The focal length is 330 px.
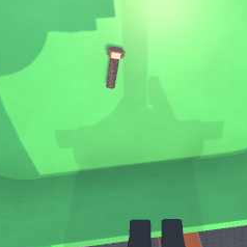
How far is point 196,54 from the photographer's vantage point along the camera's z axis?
0.894ft

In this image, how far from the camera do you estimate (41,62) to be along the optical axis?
0.892ft

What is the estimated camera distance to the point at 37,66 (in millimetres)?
274

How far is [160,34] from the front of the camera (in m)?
0.263

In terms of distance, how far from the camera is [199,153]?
331mm

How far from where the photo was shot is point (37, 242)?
0.888ft

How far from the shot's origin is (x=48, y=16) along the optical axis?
0.830ft

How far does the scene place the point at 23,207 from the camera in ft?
1.006
